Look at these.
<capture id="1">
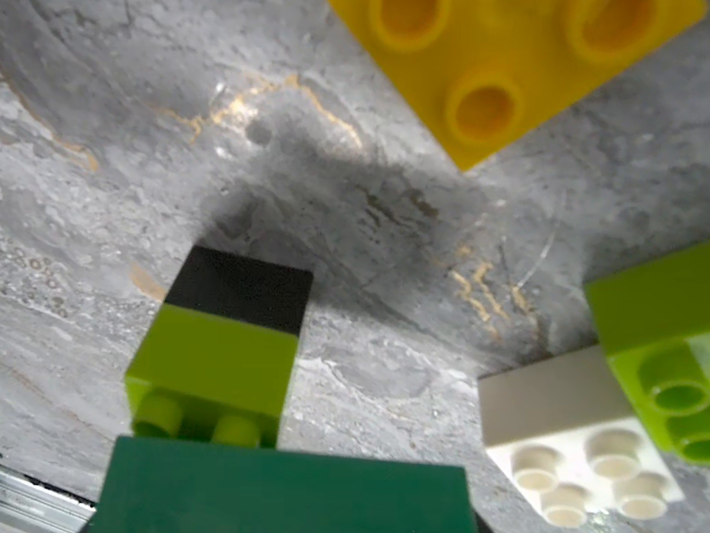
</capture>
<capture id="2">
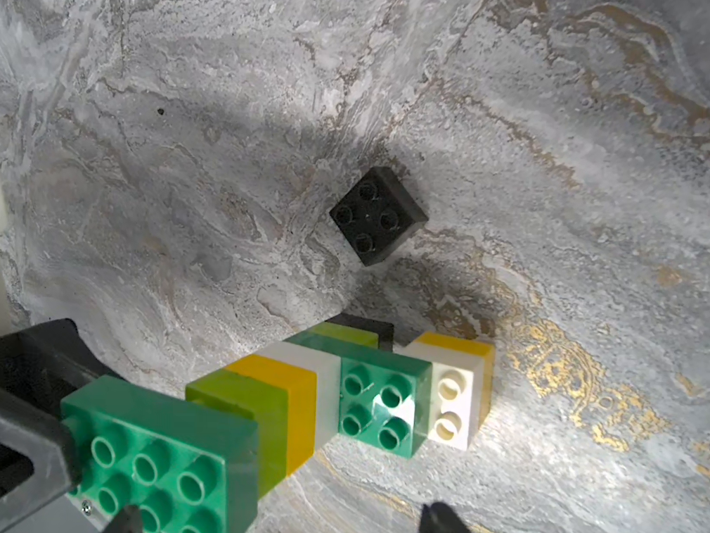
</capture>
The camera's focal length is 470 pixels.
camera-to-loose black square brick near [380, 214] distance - 22 cm
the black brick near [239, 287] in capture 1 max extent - 3 cm
